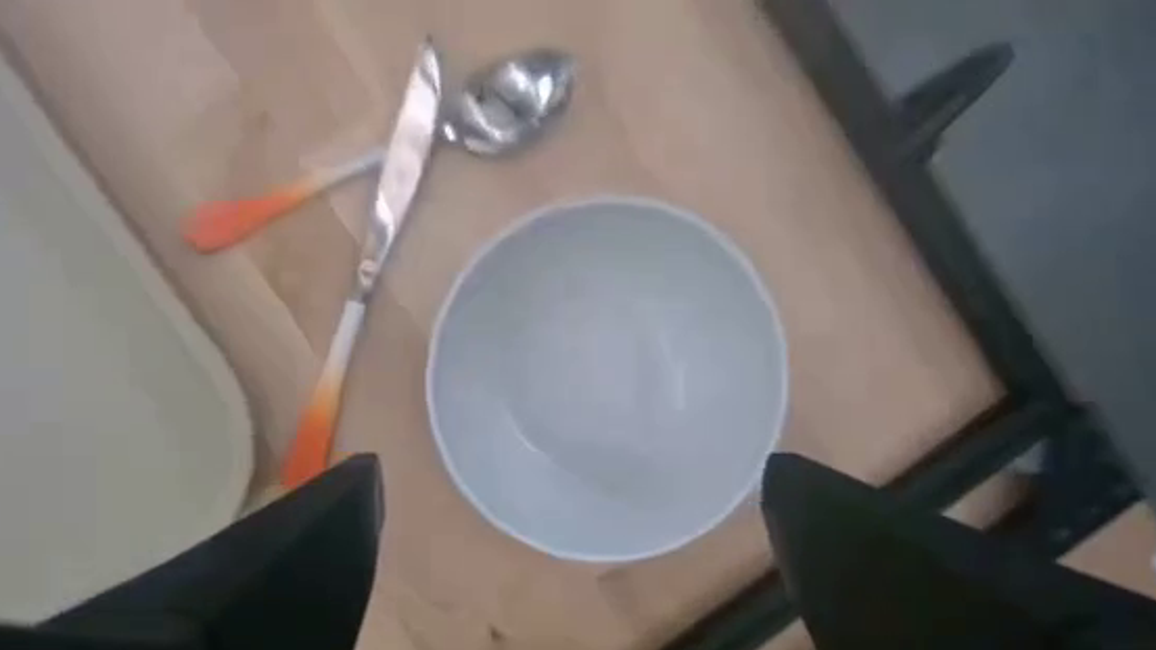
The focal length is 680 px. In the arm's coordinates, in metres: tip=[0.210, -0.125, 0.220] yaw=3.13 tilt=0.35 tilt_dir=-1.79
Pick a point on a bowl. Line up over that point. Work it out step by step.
Bowl: at (609, 404)
Spot straight below the gripper: (485, 405)
Error right in the image ≈ 0.061 m
Error up in the image ≈ 0.000 m
Image right, in the arm's axes = (cos(yaw), sin(yaw)) = (cos(3.13), sin(3.13)) = (-1.000, 0.012)
Image up, in the arm's axes = (-sin(yaw), cos(yaw)) = (-0.012, -1.000)
Move = error right * image right + error up * image up = 0.061 * (-1.000, 0.012) + 0.000 * (-0.012, -1.000) = (-0.061, 0.001) m
New position = tip + move = (0.210, -0.125) + (-0.061, 0.001) = (0.149, -0.124) m
Distance to move = sqrt((-0.061)^2 + 0.001^2) = 0.061 m
Lined up before the move (within 0.02 m)? 0.061 >= 0.02, so no
